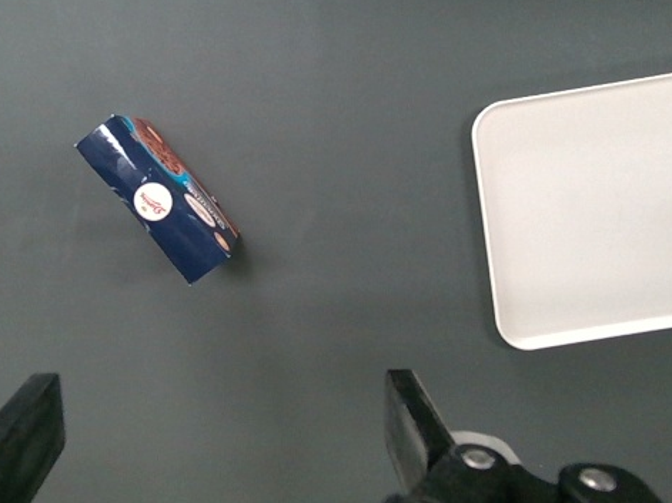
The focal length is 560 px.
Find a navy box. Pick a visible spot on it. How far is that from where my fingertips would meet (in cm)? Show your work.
Where the fingertips would meet: at (218, 371), depth ≈ 16.3 cm
Navy box: at (127, 151), depth ≈ 46.9 cm
Forward = object depth − fingertip depth = 46.9 − 16.3 = 30.6 cm
Right of the fingertips ≈ -9.9 cm
Down from the fingertips ≈ -8.8 cm
Straight-line distance = √(forward² + right² + down²) = √(30.6² + (-9.9)² + (-8.8)²) = 33.3 cm
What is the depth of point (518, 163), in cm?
57.6
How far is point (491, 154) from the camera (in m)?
0.575
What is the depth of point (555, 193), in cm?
57.8
